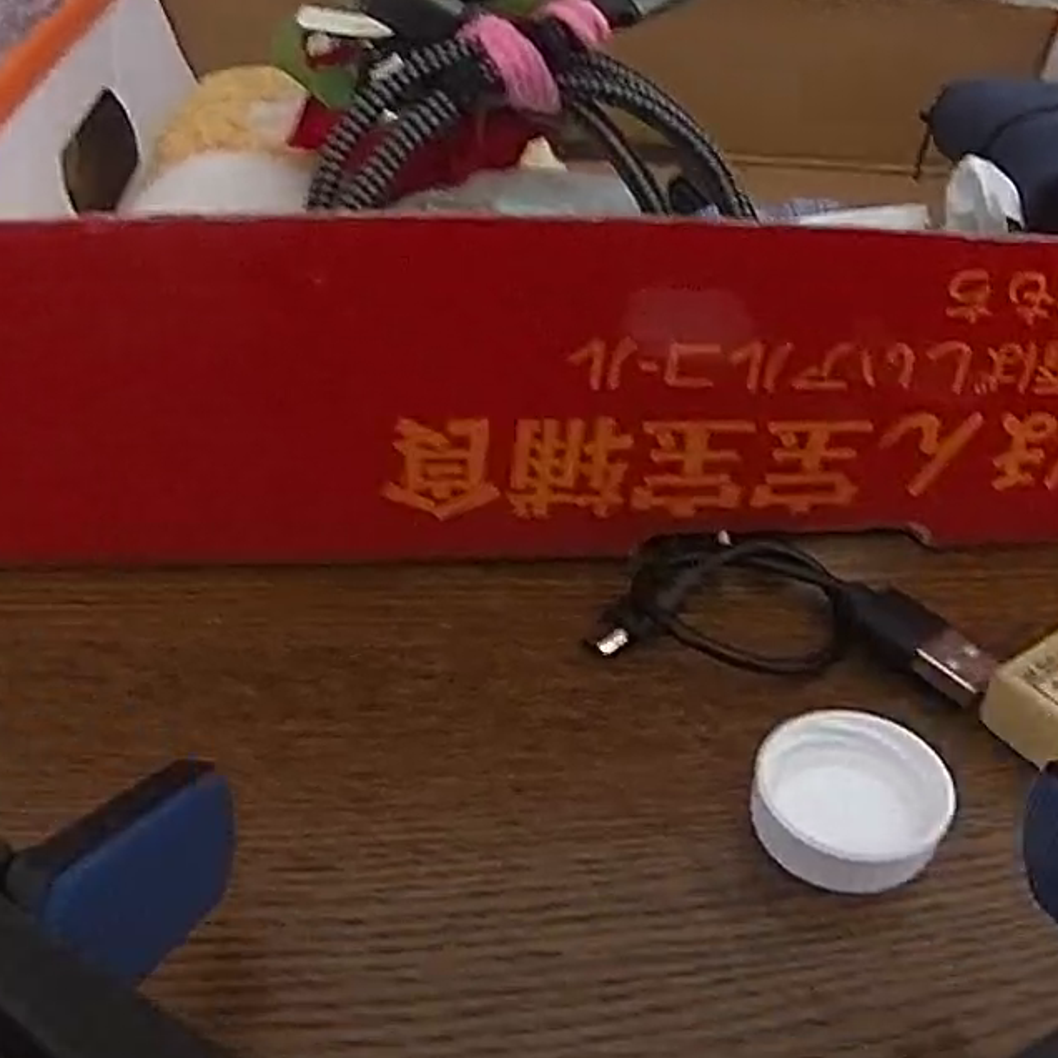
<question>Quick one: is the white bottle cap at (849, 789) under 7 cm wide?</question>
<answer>Yes.</answer>
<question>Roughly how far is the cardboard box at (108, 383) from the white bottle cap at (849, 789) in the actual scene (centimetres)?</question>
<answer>~13 cm.</answer>
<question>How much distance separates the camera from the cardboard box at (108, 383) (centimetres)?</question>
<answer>~19 cm.</answer>
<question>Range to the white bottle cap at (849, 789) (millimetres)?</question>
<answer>~178 mm.</answer>
